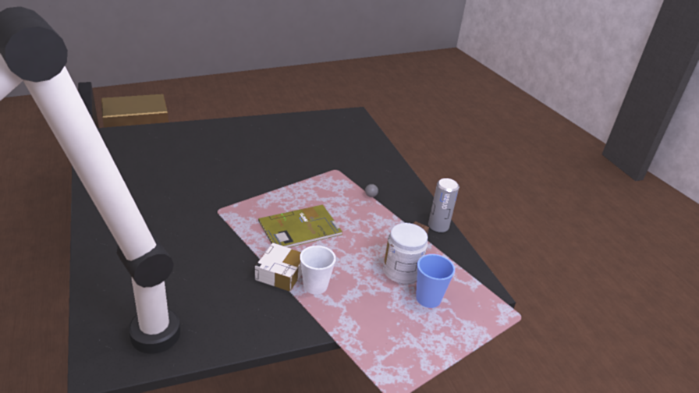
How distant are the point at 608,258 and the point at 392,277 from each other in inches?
64.85

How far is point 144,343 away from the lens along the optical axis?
1.08 m

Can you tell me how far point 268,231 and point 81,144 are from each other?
63.8 centimetres

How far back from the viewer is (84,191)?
148.7cm

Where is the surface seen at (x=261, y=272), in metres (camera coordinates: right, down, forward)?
(-0.188, 0.163, 1.266)

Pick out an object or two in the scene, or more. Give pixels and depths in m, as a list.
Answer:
- book (299, 226): 1.437 m
- jar (404, 253): 1.265 m
- cup (432, 286): 1.221 m

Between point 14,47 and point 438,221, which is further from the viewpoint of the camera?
point 438,221

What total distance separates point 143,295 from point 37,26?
50.8cm

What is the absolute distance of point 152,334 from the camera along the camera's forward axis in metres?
1.10

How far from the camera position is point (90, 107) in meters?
2.38

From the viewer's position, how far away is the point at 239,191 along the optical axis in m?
1.55

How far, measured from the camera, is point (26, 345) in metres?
1.93

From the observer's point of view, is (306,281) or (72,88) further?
(306,281)

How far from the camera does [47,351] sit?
75.55 inches

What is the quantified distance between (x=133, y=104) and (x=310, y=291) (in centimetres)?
171.7

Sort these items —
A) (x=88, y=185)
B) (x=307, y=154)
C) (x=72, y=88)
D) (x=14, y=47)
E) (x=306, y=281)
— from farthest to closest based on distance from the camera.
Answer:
(x=307, y=154) > (x=306, y=281) > (x=88, y=185) > (x=72, y=88) > (x=14, y=47)

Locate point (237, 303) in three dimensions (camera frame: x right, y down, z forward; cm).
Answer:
(-23.2, 22.3, 122.8)

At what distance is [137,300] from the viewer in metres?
1.05
